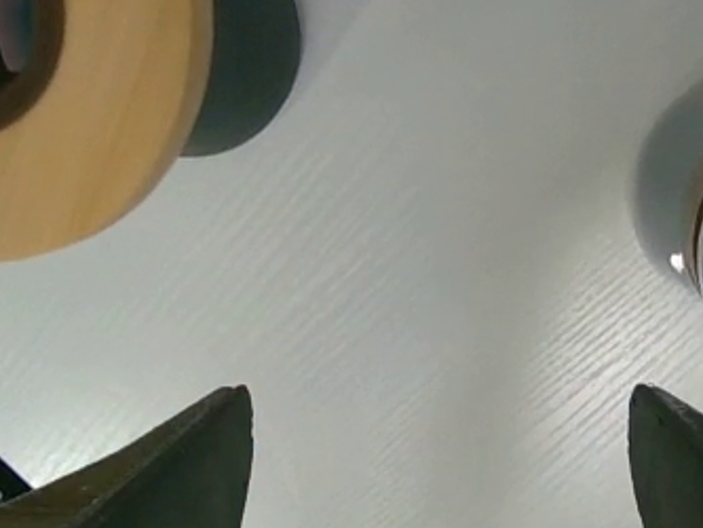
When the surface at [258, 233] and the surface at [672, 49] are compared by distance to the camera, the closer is the surface at [672, 49].
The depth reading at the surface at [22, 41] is 219 millimetres.
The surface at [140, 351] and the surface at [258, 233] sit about 80 millimetres from each other.
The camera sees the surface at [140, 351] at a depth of 376 millimetres.
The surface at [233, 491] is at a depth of 135 millimetres.
